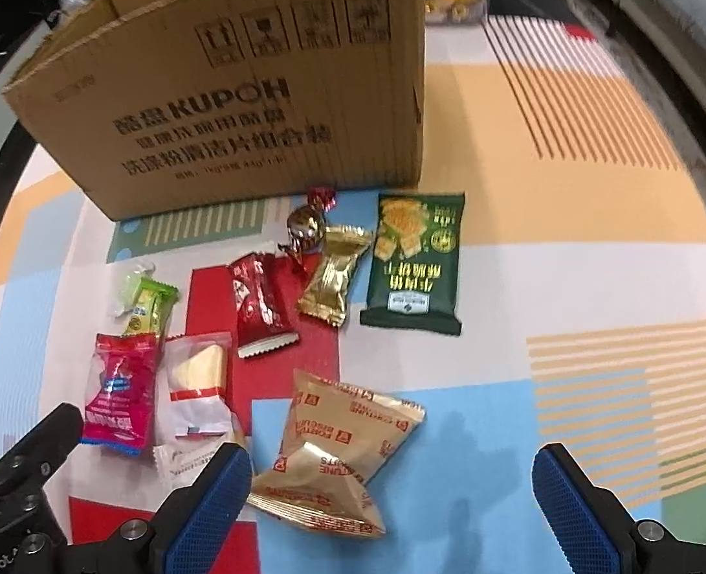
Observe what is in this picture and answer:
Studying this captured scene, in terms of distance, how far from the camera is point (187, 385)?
0.206 metres

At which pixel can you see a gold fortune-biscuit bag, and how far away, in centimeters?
(335,458), 15.1 centimeters

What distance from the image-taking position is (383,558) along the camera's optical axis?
0.542ft

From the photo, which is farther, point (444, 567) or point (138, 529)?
point (444, 567)

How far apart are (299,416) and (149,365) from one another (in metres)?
0.108

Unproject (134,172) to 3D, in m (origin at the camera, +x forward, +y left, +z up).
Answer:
(0.224, 0.142, 0.077)

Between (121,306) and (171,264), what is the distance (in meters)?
0.046

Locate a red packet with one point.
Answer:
(257,302)

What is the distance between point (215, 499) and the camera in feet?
0.281

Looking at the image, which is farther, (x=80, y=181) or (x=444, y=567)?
(x=80, y=181)

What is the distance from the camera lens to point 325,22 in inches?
5.59

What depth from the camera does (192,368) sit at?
0.210m

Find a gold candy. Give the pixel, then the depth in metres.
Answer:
(335, 283), 0.222 metres

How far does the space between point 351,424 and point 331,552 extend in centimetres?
7.4

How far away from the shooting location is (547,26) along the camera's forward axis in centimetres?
32.9

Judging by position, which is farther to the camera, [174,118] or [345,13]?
[174,118]

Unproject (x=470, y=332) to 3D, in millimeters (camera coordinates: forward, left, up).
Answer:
(208, -63, -24)

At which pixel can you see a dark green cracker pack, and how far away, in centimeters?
(419,264), 21.6 centimeters

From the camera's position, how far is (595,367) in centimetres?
18.9

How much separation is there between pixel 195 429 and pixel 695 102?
53.46 inches

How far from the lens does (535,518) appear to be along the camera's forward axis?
6.36 inches
